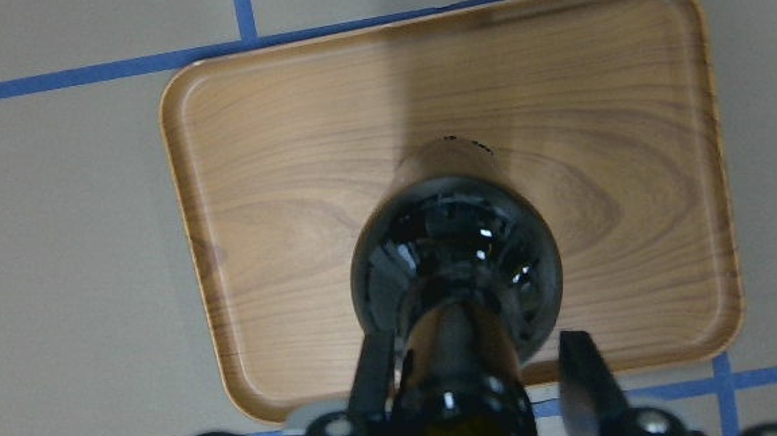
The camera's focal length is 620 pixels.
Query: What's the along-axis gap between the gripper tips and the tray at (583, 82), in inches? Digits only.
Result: 7.8
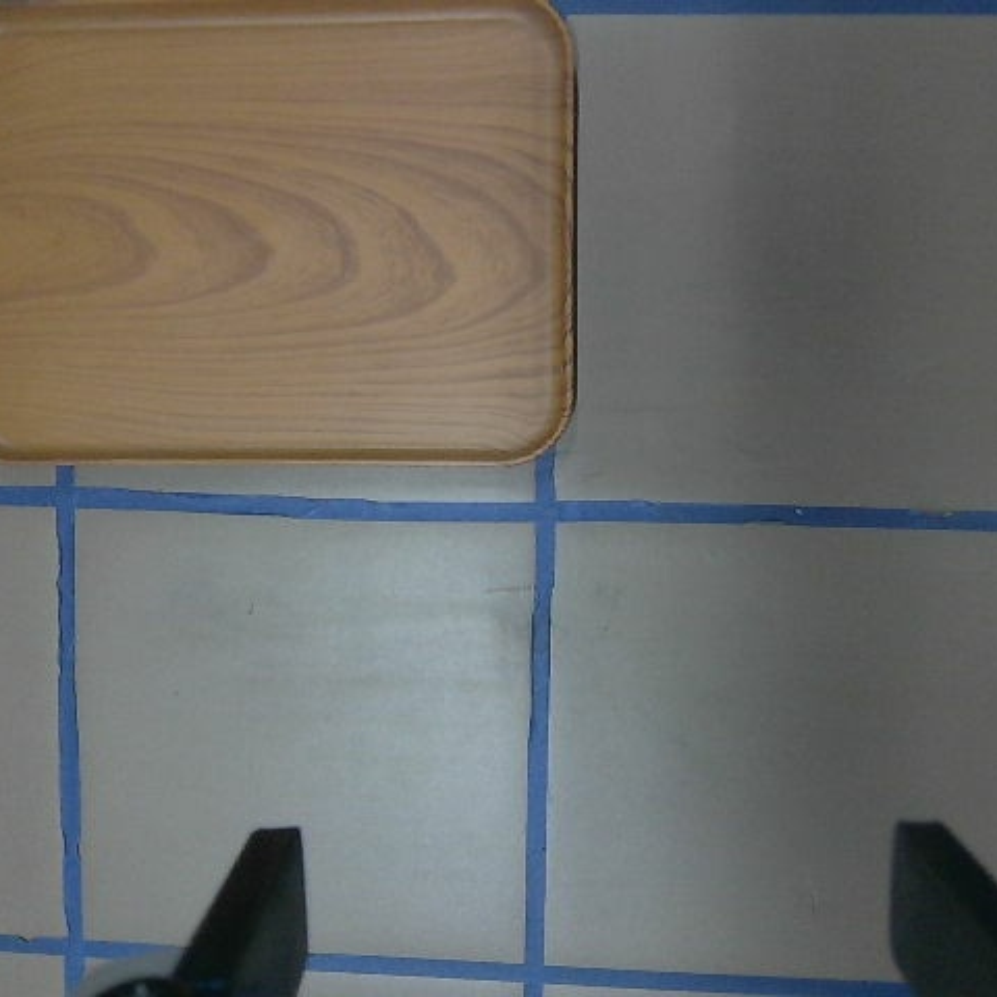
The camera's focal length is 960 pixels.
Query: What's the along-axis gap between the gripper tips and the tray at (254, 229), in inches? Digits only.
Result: 12.8
